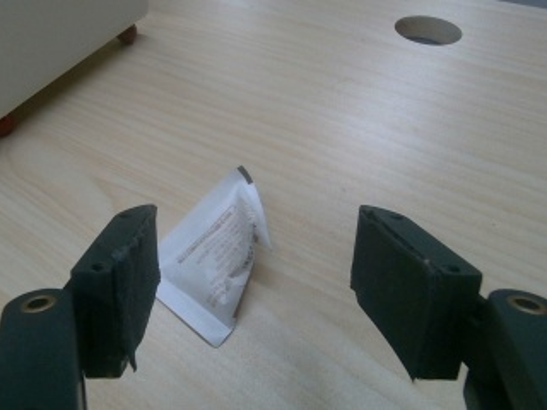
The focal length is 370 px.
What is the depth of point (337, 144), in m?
0.21
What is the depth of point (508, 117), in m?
0.23
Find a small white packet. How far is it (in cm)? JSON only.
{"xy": [207, 245], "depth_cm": 15.9}
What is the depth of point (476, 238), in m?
0.17
